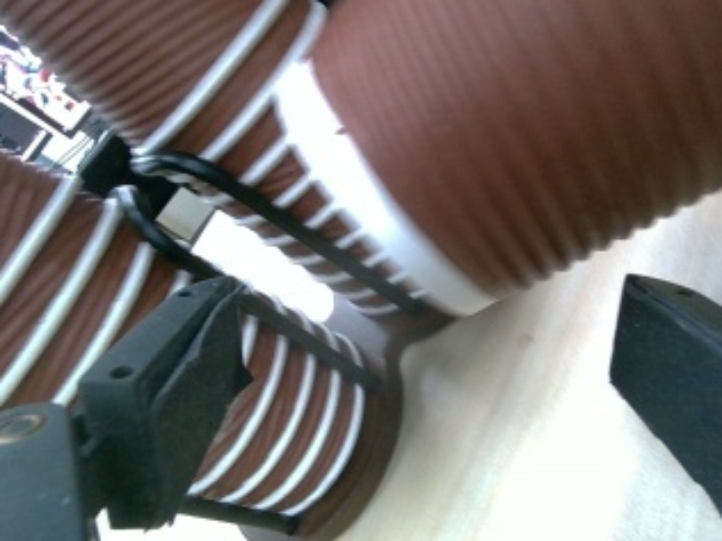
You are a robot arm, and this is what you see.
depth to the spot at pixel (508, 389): 7.0 inches
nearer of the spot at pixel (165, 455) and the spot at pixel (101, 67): The spot at pixel (165, 455)
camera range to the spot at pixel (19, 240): 5.4 inches
